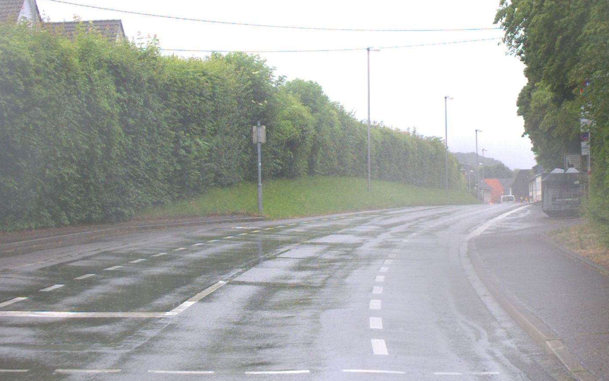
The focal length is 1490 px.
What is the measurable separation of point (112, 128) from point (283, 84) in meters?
17.9

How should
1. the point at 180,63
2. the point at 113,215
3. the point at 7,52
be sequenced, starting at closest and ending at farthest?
the point at 7,52, the point at 113,215, the point at 180,63

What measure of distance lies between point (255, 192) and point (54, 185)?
1898 centimetres

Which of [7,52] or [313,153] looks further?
[313,153]

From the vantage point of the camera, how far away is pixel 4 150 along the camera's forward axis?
3129 cm

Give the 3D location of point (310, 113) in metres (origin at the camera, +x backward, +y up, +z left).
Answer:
(-62.82, 3.24, -0.25)

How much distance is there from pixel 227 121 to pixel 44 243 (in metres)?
18.8

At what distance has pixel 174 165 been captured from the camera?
44.7m

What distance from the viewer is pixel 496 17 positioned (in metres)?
11.1

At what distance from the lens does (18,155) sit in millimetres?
31722

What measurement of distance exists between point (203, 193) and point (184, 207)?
9.15 ft

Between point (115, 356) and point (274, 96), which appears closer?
point (115, 356)

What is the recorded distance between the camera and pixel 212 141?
45534 mm

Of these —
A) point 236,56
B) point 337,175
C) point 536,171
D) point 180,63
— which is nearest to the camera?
point 536,171

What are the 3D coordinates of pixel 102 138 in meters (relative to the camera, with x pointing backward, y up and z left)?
(-38.13, 1.32, 5.17)

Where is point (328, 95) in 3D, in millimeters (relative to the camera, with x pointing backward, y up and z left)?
(-68305, 4354, -1114)

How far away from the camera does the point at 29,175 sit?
1295 inches

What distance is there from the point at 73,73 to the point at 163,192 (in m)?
9.45

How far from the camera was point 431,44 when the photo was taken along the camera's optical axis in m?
11.0

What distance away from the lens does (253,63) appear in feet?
180

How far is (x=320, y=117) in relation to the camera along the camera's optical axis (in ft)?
206

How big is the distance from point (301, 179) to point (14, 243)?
115ft

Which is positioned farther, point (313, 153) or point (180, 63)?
point (313, 153)
